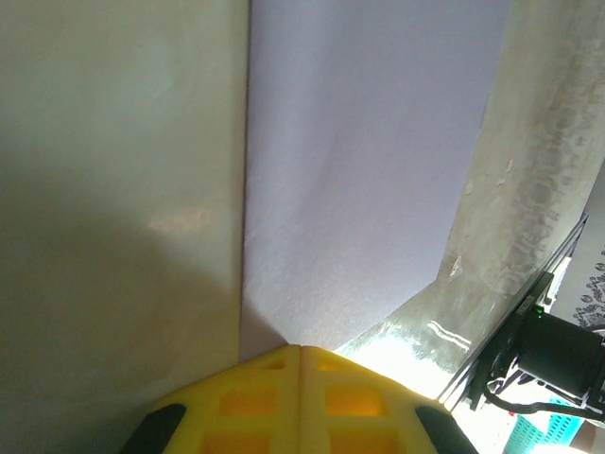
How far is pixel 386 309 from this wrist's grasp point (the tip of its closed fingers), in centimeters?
4.5

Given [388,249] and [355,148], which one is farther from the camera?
[388,249]

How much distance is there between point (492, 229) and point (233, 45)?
0.181 metres

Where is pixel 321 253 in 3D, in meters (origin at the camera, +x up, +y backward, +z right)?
(-0.005, -0.088, 0.006)

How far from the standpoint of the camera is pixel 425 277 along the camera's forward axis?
5.68 inches

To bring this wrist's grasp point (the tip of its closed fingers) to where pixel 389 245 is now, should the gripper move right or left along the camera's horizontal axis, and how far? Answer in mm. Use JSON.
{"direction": "right", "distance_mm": 27}

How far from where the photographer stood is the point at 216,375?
0.247 ft

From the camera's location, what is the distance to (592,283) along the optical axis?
1.919 ft

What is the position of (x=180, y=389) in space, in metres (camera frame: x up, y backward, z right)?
(-0.030, -0.069, -0.022)

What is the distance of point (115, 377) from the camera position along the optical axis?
0.192 feet

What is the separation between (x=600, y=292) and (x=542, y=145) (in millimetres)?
524

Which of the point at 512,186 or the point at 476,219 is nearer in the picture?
the point at 476,219

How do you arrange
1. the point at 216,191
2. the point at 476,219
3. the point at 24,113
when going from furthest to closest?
1. the point at 476,219
2. the point at 216,191
3. the point at 24,113

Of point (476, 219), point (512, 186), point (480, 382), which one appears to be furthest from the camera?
point (480, 382)

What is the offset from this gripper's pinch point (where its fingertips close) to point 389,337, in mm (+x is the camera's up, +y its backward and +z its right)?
(-6, -45, 34)

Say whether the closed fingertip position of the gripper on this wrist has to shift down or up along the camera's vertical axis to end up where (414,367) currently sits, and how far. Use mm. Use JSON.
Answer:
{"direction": "down", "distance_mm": 31}

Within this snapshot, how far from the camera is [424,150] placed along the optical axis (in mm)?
107

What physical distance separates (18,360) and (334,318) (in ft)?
0.238

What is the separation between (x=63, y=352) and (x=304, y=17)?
6.3 centimetres

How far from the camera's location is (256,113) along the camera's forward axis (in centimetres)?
6.1

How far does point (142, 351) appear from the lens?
0.198 ft

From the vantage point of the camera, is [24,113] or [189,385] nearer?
[24,113]

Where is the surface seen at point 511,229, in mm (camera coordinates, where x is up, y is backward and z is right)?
(1, -224, 131)

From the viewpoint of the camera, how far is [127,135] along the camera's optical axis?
0.047 meters

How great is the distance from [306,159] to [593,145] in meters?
0.408

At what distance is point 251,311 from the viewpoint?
0.077 m

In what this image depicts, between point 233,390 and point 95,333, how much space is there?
2.9 cm
